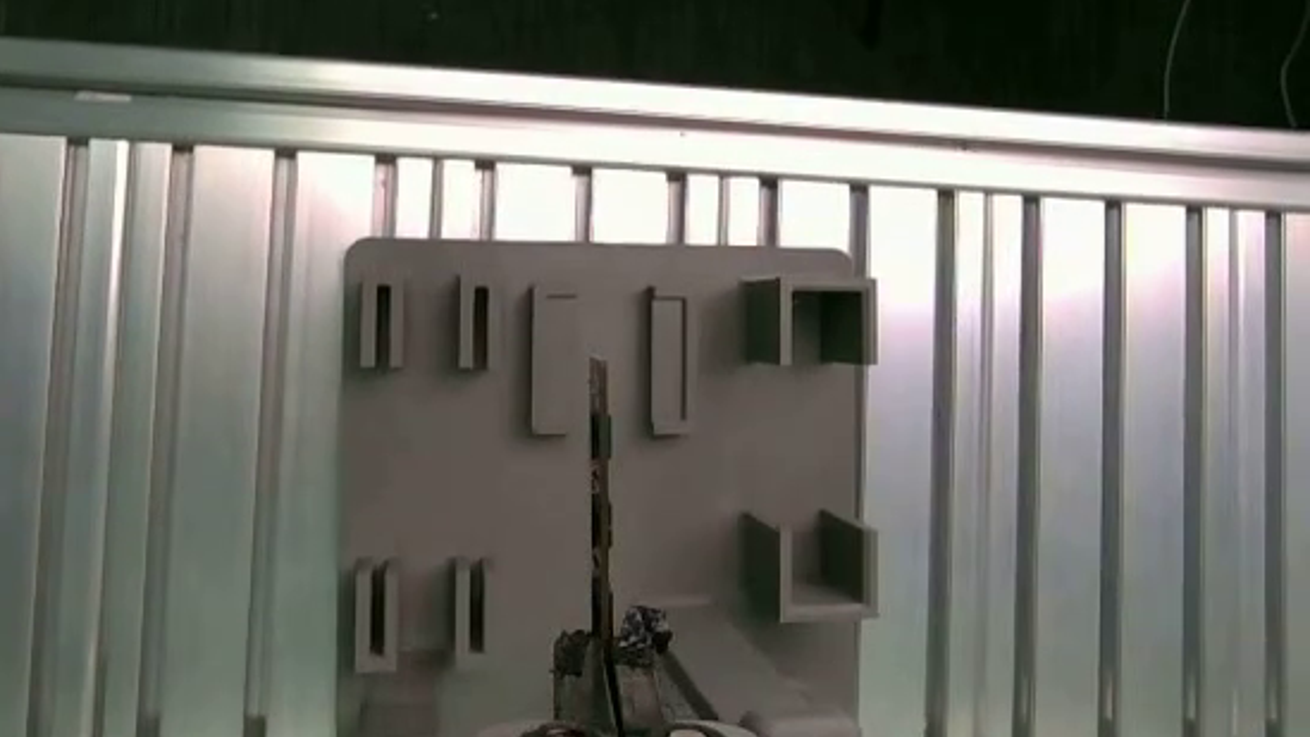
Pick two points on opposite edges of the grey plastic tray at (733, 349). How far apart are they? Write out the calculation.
Actual size: about 20.8 cm
Edge pixels: (342, 493), (857, 506)
Size in pixels = sqrt((857 - 342)^2 + (506 - 493)^2) = 515 px
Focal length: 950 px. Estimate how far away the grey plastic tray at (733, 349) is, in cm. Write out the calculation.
Distance from the camera = focal length * actual size / size in pixels = 950 * 20.8 / 515 = 38.4 cm
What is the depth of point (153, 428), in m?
0.361
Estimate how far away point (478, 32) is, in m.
1.205
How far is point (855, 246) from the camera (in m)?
0.401
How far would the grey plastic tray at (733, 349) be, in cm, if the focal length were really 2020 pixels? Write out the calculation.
Distance from the camera = focal length * actual size / size in pixels = 2020 * 20.8 / 515 = 81.6 cm
